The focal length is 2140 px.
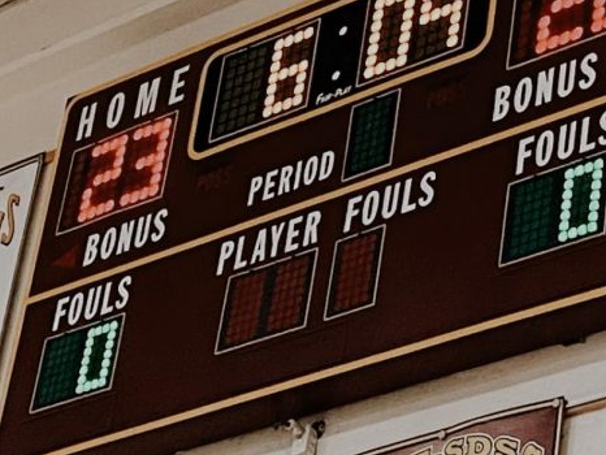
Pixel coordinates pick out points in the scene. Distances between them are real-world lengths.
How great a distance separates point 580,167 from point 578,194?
0.31 feet

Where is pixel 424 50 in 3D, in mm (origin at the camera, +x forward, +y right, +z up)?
(6638, 378, 552)

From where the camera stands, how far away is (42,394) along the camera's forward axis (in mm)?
6957

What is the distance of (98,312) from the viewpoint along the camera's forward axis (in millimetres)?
7012

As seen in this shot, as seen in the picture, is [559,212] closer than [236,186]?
Yes

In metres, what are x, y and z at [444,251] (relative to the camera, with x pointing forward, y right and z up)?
(6.09, 0.40, -0.07)

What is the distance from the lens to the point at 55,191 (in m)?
7.60

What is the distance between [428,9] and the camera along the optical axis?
674 centimetres

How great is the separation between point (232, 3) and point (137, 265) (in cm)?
136

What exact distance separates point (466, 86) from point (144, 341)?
1.30 m

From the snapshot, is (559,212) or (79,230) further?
(79,230)

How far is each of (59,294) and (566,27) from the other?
201 cm

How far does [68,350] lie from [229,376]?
0.78m

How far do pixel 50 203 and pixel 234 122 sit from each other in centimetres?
87

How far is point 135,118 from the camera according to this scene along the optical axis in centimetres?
747

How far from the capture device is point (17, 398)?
7025 millimetres

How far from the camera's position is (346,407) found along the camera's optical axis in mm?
6370

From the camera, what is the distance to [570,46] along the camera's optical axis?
6231 millimetres

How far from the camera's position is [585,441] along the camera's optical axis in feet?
18.8

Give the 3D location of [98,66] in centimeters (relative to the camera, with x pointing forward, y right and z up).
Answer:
(830, -79, 62)

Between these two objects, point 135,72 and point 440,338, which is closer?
point 440,338
